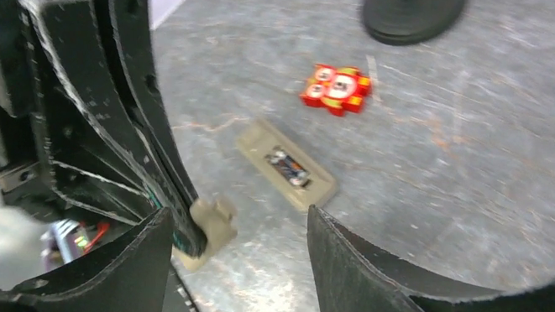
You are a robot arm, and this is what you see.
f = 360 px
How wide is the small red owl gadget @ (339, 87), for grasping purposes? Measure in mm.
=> 68 millimeters.
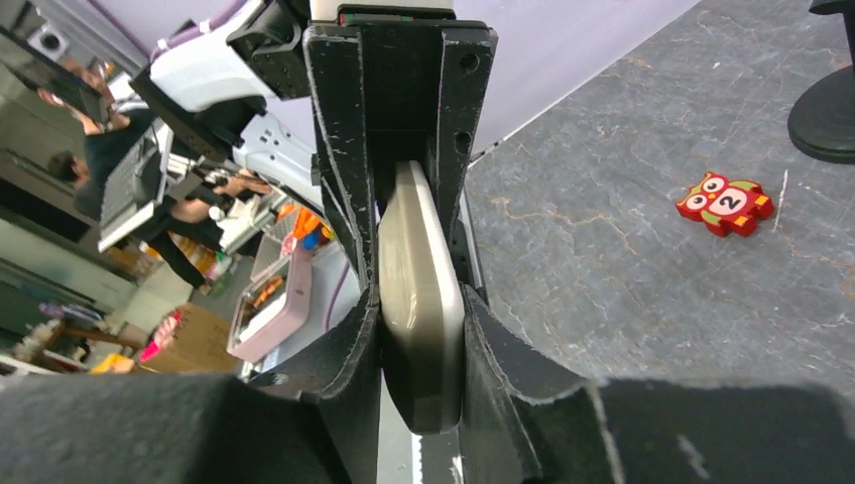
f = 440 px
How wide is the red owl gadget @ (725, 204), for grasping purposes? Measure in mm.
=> 68 millimeters.
